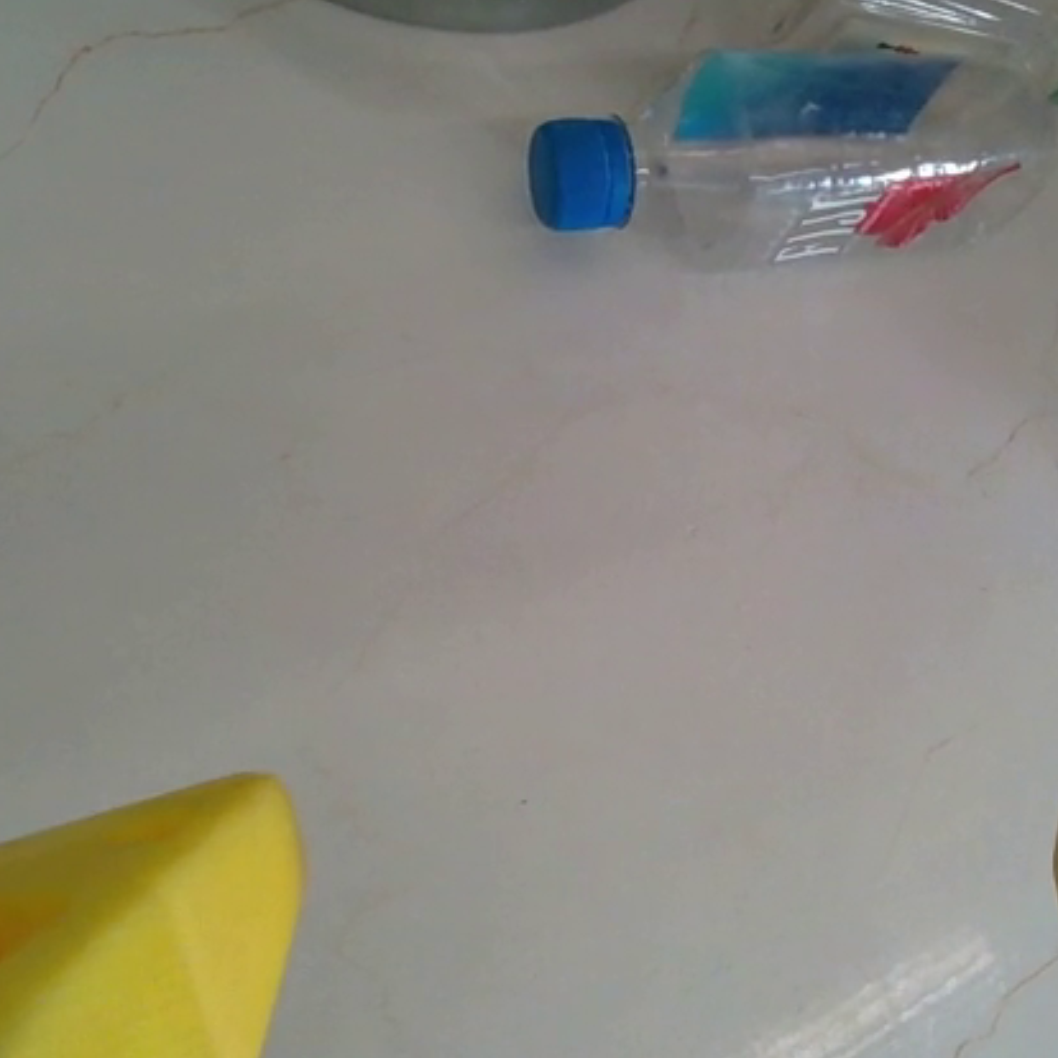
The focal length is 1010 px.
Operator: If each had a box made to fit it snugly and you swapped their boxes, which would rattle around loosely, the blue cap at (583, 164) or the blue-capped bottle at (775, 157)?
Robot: the blue cap
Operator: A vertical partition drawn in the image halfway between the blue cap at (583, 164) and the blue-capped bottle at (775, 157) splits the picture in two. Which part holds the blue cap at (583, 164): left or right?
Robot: left
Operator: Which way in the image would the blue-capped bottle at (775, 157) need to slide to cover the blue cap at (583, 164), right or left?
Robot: left
